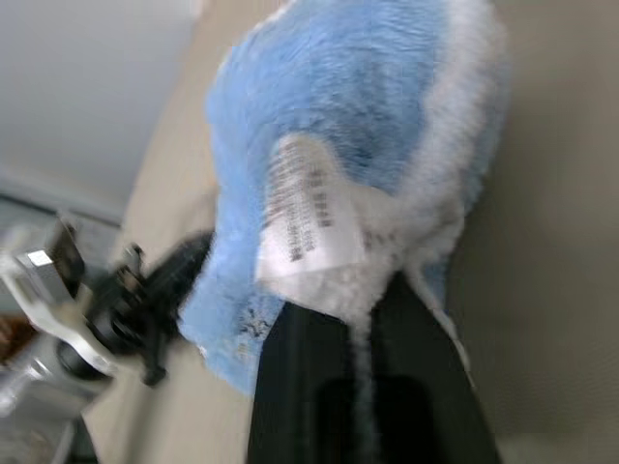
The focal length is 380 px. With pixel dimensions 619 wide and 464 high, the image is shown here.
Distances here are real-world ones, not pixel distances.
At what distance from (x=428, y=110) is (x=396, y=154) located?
13mm

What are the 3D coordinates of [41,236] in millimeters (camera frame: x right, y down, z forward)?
(-157, 3, 225)

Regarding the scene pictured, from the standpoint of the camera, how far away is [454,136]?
0.08 meters

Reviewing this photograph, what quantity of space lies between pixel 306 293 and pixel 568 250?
0.08 meters

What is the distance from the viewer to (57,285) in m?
0.23

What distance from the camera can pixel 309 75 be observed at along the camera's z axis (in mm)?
97

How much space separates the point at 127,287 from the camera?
249mm

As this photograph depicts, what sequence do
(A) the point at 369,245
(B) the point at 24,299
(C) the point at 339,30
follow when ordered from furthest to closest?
(B) the point at 24,299
(C) the point at 339,30
(A) the point at 369,245

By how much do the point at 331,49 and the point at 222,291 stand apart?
7.5 centimetres

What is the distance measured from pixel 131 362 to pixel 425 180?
9.71 inches

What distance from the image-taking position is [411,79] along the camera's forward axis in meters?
0.09

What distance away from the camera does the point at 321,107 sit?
0.308 feet

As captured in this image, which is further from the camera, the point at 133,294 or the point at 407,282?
the point at 133,294

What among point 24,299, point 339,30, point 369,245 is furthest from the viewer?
point 24,299

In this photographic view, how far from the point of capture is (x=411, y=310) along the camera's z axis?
0.208ft

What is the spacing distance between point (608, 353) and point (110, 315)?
0.25 metres

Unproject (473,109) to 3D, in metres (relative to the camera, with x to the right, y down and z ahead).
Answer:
(0.038, -0.027, 0.084)

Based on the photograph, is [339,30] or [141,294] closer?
[339,30]

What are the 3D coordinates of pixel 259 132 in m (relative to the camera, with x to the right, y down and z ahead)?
(-0.013, -0.028, 0.109)

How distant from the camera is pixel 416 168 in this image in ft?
0.28

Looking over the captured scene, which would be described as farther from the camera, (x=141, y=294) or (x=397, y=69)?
(x=141, y=294)

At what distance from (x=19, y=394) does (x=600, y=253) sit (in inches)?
12.86

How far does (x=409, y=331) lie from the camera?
61 mm
